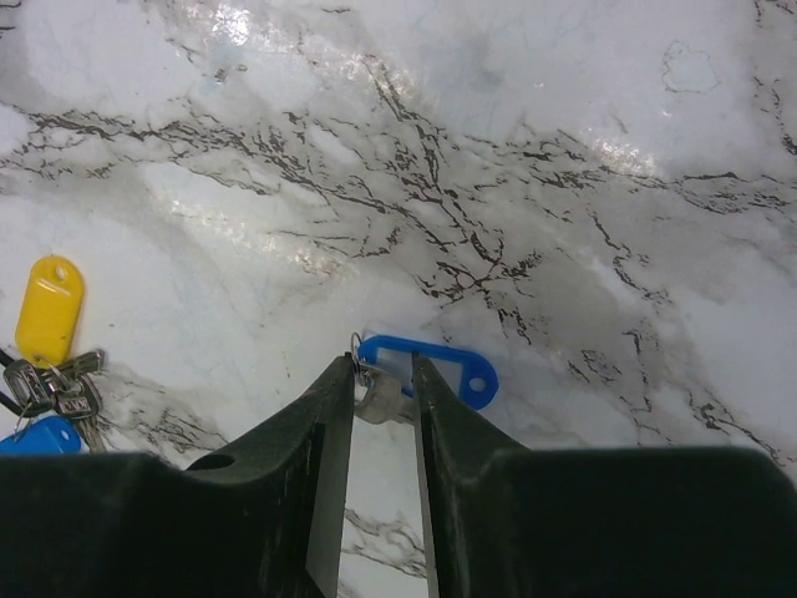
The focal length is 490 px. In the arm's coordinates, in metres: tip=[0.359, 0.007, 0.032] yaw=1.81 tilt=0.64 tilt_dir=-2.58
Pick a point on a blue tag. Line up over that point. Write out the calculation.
Blue tag: pixel (480, 379)
Going straight down, the gripper lands at: (395, 346)
Gap right in the picture ≈ 0.029 m
Gap up in the picture ≈ -0.009 m
Picture right, in the arm's axes = (cos(yaw), sin(yaw)) = (cos(1.81), sin(1.81)) = (-0.237, 0.972)
Picture up, in the arm's axes = (-sin(yaw), cos(yaw)) = (-0.972, -0.237)
Move = gap right × picture right + gap up × picture up = 0.029 × (-0.237, 0.972) + (-0.009) × (-0.972, -0.237) = (0.002, 0.030) m
Goal = tip + move = (0.359, 0.007) + (0.002, 0.030) = (0.361, 0.037) m
Length of the move = √(0.002² + 0.030²) = 0.030 m
Lined up before moving (within 0.02 m)? 0.030 ≥ 0.02, so no
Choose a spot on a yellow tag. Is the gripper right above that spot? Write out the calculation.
Yellow tag: pixel (54, 295)
Going straight down, the gripper lands at: (395, 346)
Gap right in the picture ≈ -0.137 m
Gap up in the picture ≈ 0.012 m
Picture right, in the arm's axes = (cos(yaw), sin(yaw)) = (cos(1.81), sin(1.81)) = (-0.237, 0.972)
Picture up, in the arm's axes = (-sin(yaw), cos(yaw)) = (-0.972, -0.237)
Move = gap right × picture right + gap up × picture up = -0.137 × (-0.237, 0.972) + 0.012 × (-0.972, -0.237) = (0.021, -0.136) m
Goal = tip + move = (0.359, 0.007) + (0.021, -0.136) = (0.380, -0.129) m
Length of the move = √(0.021² + (-0.136)²) = 0.138 m
Lined up (within 0.02 m)? 0.138 ≥ 0.02, so no
